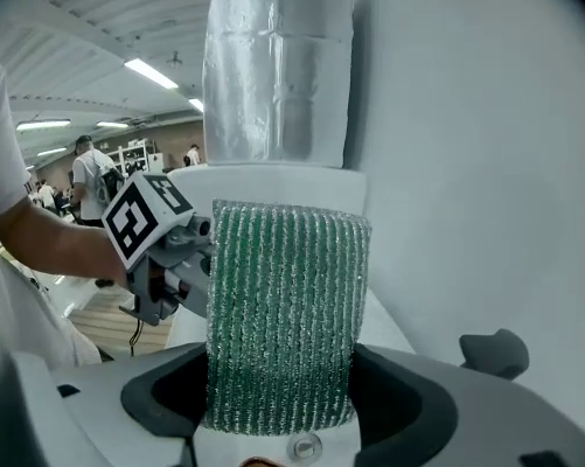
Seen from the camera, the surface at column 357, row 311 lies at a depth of 0.077 metres.
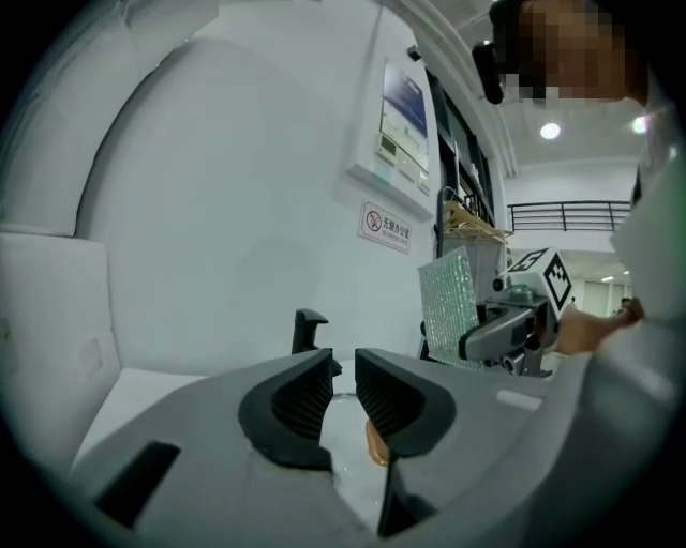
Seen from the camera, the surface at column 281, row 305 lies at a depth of 0.348 metres.
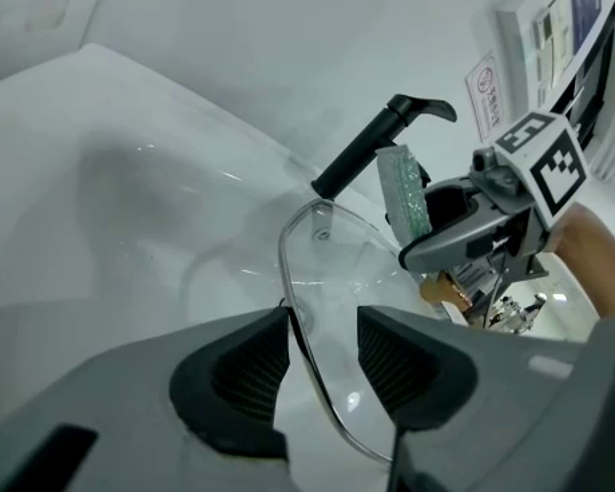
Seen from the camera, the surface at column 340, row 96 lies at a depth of 0.264 metres.
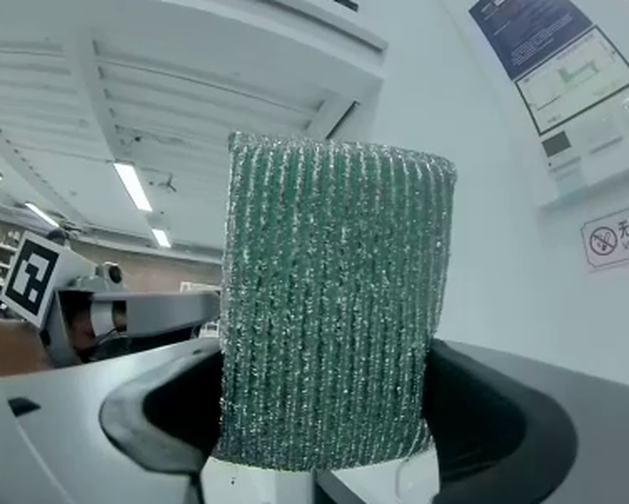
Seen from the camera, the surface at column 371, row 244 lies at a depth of 0.097 metres.
